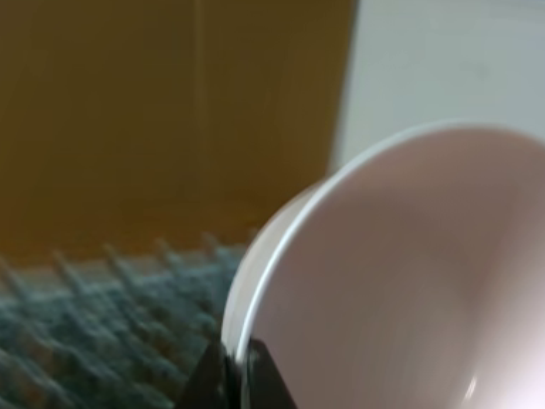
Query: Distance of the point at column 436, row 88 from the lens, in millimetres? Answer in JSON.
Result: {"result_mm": 525}
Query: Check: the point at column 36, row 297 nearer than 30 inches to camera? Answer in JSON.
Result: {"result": true}
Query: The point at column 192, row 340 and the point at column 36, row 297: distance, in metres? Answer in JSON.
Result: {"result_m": 0.202}
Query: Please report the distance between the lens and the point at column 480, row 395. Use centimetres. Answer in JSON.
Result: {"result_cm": 14.7}
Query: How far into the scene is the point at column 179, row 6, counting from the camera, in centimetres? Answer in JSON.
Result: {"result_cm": 56.4}
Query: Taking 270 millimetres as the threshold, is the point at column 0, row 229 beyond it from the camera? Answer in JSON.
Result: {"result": true}
